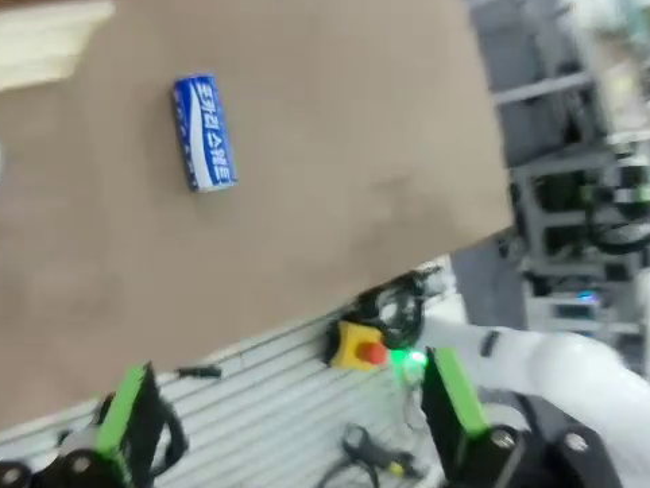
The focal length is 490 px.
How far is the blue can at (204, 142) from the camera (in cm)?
56.6
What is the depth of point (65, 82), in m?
0.500
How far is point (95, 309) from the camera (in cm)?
51.0
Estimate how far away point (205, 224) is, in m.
0.585
